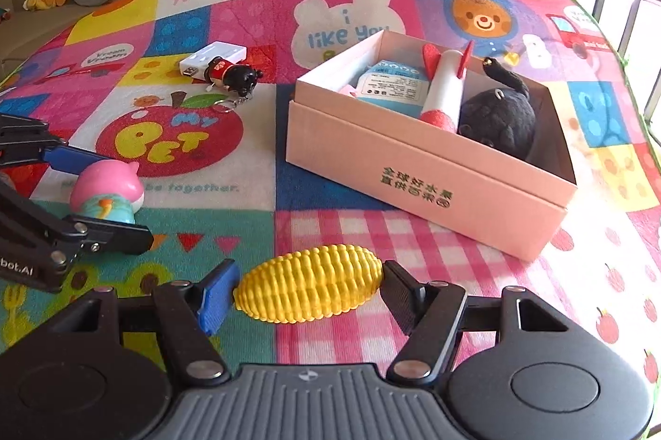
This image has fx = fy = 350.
Is the yellow corn toy narrow enough for fingers limited to a 3.6 centimeters opening? True or false?

True.

To bring the pink box at column 505, row 202 to the yellow corn toy, should the robot move it toward the left or the right side of the image?

Left.

The black plush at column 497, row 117 is where the yellow corn toy has to end up. Which way does it move, left or right?

Right.

In image coordinates, must the black plush move up or down to reach the yellow corn toy?

Down.

